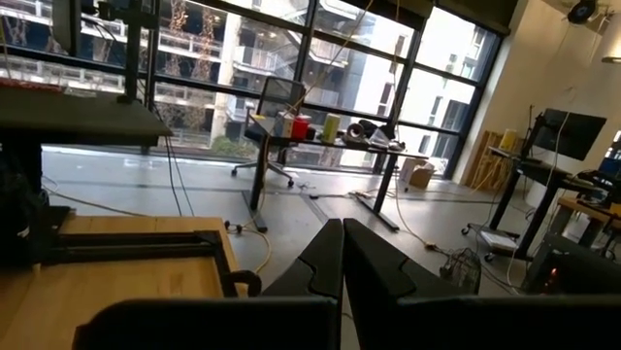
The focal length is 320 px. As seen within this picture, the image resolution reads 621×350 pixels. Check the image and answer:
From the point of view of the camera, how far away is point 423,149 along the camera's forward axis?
5087mm

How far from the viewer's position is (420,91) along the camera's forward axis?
15.322ft

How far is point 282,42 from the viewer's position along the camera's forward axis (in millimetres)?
3550

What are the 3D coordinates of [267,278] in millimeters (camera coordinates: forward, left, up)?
(2007, 317, -662)

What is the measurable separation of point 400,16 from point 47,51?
3.716m

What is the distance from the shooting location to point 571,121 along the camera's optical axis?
8.565 ft

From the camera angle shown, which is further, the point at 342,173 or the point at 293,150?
the point at 342,173

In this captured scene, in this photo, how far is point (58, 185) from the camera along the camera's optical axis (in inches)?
95.53

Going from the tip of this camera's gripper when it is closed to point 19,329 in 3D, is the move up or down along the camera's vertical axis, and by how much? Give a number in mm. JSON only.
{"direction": "down", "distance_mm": 202}

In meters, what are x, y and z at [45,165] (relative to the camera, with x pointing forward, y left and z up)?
(2.668, 2.337, 0.078)

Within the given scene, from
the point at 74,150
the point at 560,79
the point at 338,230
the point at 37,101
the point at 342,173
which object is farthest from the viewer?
the point at 560,79

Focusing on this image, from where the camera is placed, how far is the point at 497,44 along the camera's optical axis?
478.2 cm

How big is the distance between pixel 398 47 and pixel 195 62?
2.576 m

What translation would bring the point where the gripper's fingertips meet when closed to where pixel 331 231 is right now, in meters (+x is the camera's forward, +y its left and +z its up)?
(-0.017, 0.006, 0.002)

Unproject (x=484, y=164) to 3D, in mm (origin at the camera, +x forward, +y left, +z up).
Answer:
(5277, -2830, 170)

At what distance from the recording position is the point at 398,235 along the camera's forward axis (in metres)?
3.035

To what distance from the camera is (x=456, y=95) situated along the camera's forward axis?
4967mm

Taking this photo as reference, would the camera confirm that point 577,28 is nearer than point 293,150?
No

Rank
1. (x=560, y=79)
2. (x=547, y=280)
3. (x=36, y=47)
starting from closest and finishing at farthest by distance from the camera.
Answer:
(x=547, y=280) → (x=36, y=47) → (x=560, y=79)

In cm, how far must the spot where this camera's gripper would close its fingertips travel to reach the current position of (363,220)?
314.2

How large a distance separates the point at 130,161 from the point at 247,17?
193.1 cm

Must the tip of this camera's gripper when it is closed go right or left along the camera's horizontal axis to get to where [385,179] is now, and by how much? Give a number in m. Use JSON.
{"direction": "right", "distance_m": 0.709}

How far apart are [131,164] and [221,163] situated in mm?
932

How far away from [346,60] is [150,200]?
9.018ft

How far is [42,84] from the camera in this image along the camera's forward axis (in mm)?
1203

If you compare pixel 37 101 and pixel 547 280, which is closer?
pixel 37 101

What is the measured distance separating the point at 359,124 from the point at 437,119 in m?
2.568
